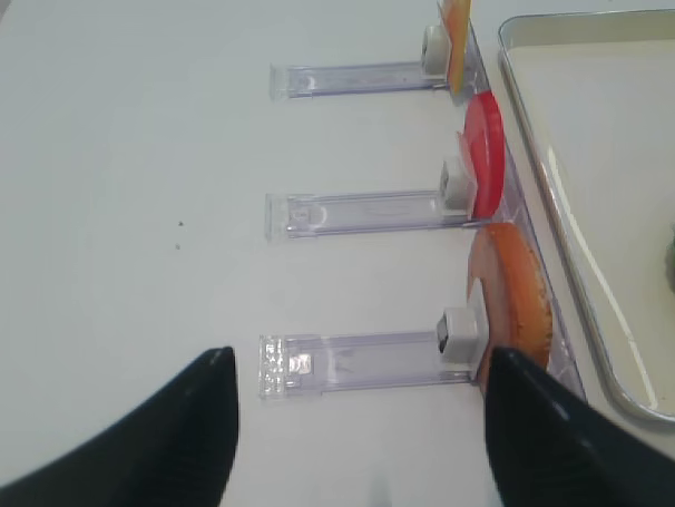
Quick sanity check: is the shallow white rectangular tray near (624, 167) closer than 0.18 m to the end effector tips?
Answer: Nope
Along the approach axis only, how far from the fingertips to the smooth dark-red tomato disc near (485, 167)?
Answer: 23.0 cm
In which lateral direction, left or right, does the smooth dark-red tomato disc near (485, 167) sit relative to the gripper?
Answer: Right
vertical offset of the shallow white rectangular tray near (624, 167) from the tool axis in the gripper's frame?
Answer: Down 2.9 cm
